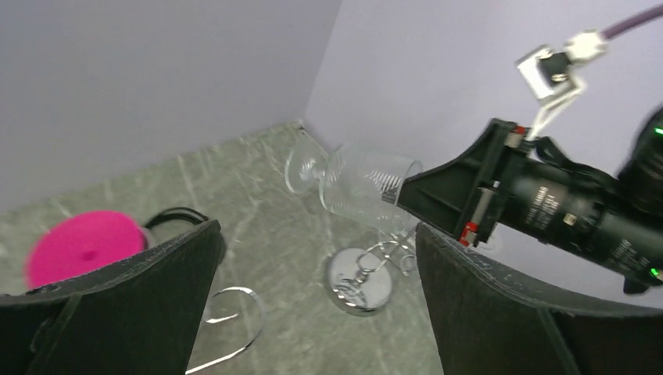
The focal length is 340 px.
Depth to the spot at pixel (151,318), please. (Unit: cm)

about 9.3 cm

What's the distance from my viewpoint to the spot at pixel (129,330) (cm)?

about 8.3 cm

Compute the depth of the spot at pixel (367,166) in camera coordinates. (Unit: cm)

about 31.0 cm

